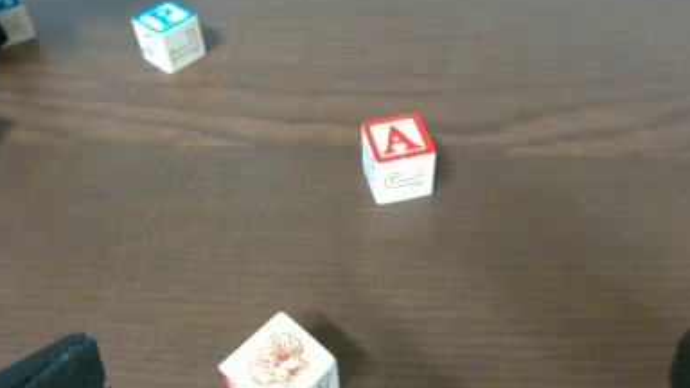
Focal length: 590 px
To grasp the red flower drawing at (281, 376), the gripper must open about 1.9 centimeters.
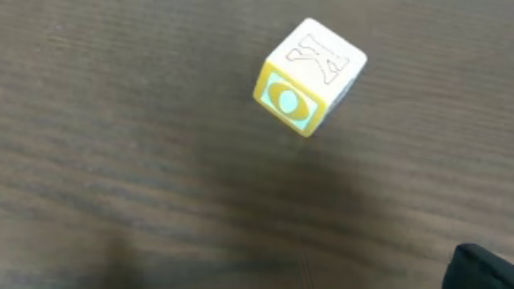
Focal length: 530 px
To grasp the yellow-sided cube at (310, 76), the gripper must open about 3.2 centimeters.
